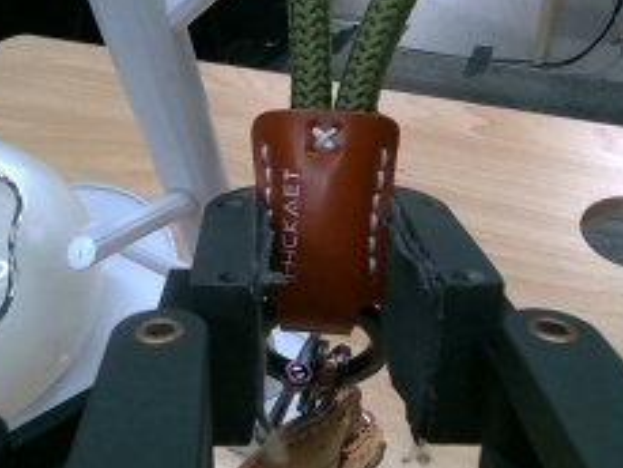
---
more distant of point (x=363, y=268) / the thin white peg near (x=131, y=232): the thin white peg near (x=131, y=232)
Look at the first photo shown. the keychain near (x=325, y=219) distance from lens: 3.6 in
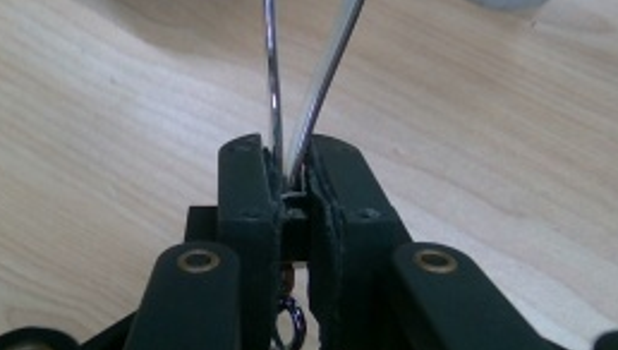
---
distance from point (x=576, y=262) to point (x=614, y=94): 2.8 in
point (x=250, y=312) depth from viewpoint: 3.2 in
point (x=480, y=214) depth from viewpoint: 8.1 in
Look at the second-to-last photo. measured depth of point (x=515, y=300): 11.3 in
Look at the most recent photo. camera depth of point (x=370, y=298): 3.3 in
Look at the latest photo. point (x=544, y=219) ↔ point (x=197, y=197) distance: 5.1 in
